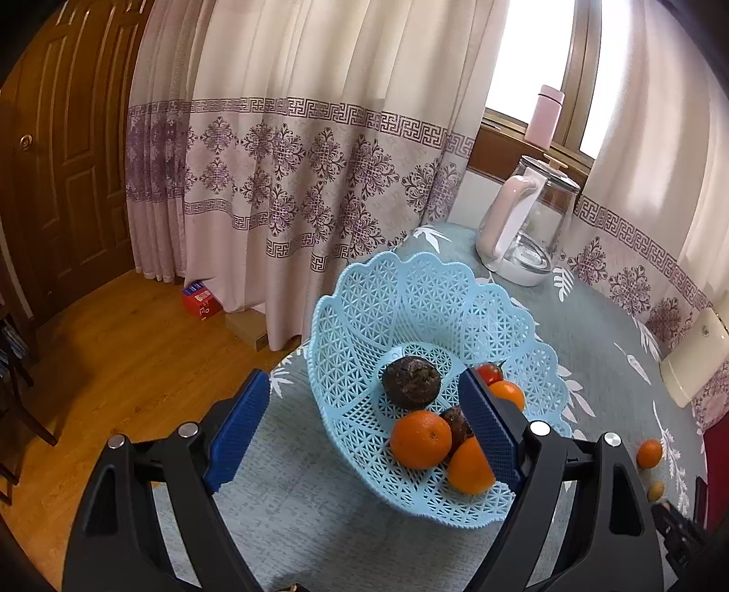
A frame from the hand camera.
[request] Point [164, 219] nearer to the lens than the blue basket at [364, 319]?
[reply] No
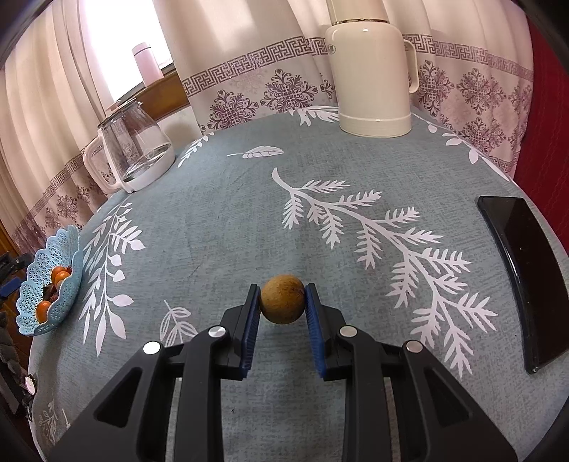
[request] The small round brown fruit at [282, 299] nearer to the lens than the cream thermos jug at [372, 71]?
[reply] Yes
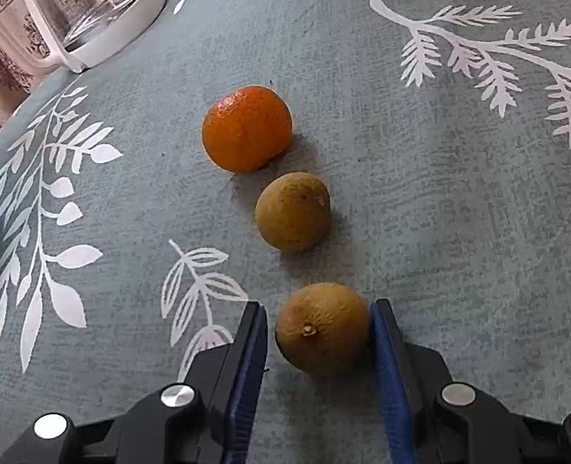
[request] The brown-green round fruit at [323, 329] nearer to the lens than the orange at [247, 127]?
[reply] Yes
